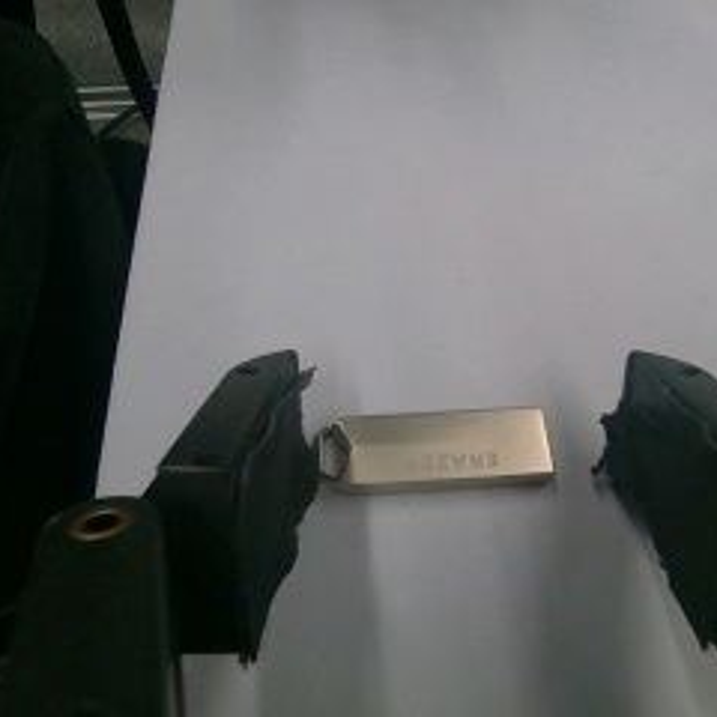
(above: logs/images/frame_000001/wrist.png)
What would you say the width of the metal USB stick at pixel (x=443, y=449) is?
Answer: That'd be about 0.012 m.
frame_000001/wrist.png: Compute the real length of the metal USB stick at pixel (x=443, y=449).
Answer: About 0.037 m, I think.
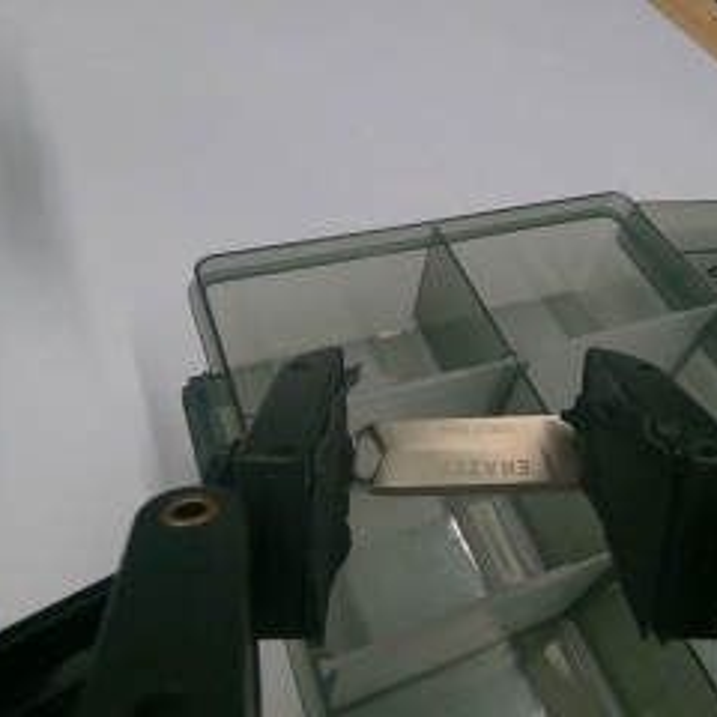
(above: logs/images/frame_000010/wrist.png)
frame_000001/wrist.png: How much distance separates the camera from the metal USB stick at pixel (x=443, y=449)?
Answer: Maybe 0.108 m.
